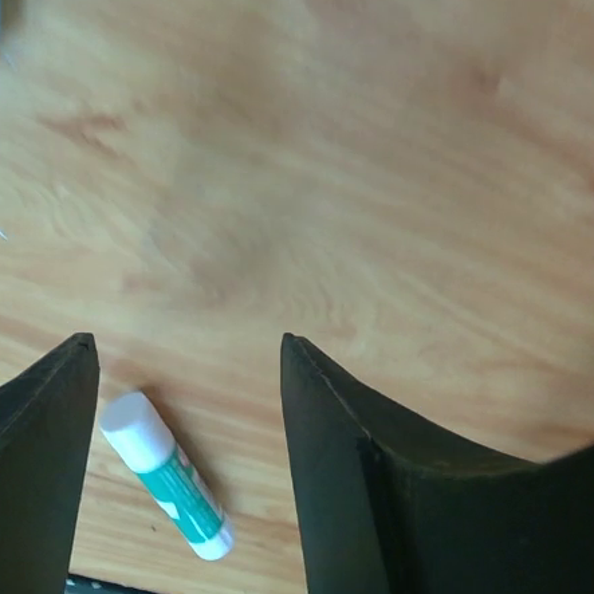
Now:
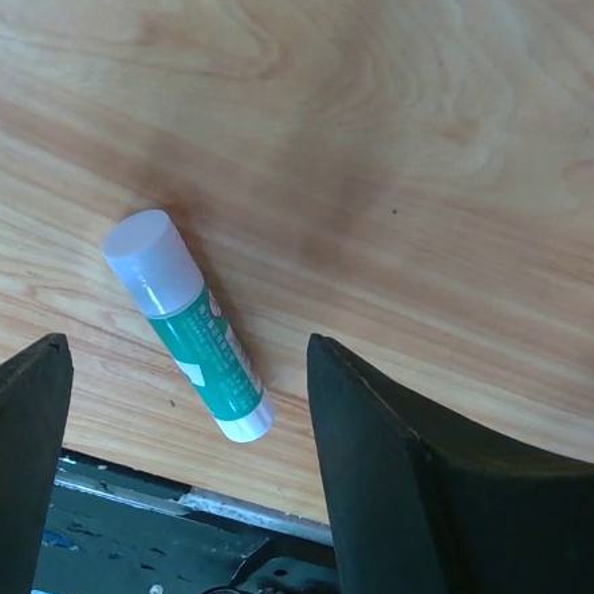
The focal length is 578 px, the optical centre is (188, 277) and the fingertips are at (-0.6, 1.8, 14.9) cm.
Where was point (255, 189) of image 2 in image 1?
[207, 374]
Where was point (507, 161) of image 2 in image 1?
[380, 348]
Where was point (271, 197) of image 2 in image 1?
[219, 378]
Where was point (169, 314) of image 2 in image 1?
[149, 470]
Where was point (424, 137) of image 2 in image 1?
[322, 336]
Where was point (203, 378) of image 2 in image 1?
[177, 512]
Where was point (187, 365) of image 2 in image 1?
[164, 503]
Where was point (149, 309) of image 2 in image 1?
[133, 465]
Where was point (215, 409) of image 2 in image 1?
[188, 535]
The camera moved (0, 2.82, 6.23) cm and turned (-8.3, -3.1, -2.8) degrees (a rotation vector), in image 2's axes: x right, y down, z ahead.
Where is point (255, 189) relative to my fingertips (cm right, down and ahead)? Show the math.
Same point in image 1: (207, 374)
Lens distortion: small
Corrected for the turn = (207, 374) rotated by (8.3, 3.1, 2.8) degrees = (235, 291)
Disparity in y = 291 - 189 = 102 px
Pixels from centre = 291 - 277 = 14 px
Depth = (focal length * move down - pixels from centre * move ahead) / disparity = (578 * 2.82 - 14 * 6.23) / 102 = (1629.96 - 87.22) / 102 = 1542.74 / 102 = 15.1 cm
Right of the camera = (x - centre x) * depth / focal length = (255 - 188) * 15.1 / 578 = 1.8 cm
Down from the camera = (y - centre y) * depth / focal length = (189 - 277) * 15.1 / 578 = -2.3 cm
Offset = (right, down, depth) - fingertips = (1.8, -2.3, 15.1) - (-0.6, 1.8, 14.9) = (2.4, -4.1, 0.2) cm
If I closed now, would that point be between the fingertips? no
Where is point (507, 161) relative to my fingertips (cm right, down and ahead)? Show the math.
Same point in image 1: (380, 348)
Lens distortion: small
Corrected for the turn = (380, 348) rotated by (8.3, 3.1, 2.8) degrees = (412, 275)
Disparity in y = 275 - 161 = 114 px
Pixels from centre = 275 - 277 = -2 px
Depth = (focal length * move down - pixels from centre * move ahead) / disparity = (578 * 2.82 - (-2) * 6.23) / 114 = (1629.96 - (-12.46)) / 114 = 1642.42 / 114 = 14.4 cm
Right of the camera = (x - centre x) * depth / focal length = (507 - 188) * 14.4 / 578 = 7.9 cm
Down from the camera = (y - centre y) * depth / focal length = (161 - 277) * 14.4 / 578 = -2.9 cm
Offset = (right, down, depth) - fingertips = (7.9, -2.9, 14.4) - (-0.6, 1.8, 14.9) = (8.5, -4.7, -0.5) cm
If I closed now, would that point be between the fingertips? no
